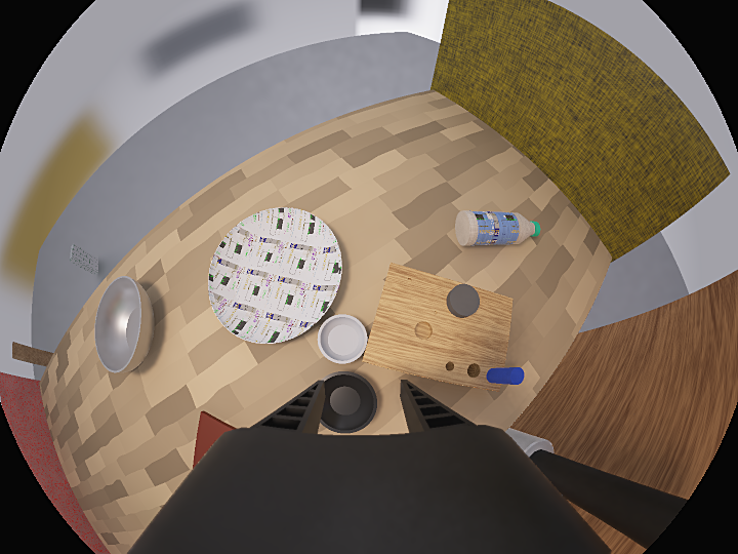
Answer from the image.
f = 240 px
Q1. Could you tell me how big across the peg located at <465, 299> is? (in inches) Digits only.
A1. 1.8

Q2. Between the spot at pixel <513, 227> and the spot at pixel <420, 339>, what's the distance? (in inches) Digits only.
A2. 9.8

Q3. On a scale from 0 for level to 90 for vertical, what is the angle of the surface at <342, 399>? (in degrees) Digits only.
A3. 0

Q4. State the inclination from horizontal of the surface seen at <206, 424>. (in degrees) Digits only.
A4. 0

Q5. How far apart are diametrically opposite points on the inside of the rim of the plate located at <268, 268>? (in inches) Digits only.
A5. 8.9

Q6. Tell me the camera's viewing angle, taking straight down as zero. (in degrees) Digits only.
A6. 20

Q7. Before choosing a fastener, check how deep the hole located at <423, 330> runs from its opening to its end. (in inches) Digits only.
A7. 0.4

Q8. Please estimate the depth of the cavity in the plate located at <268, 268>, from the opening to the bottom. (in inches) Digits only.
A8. 1.1

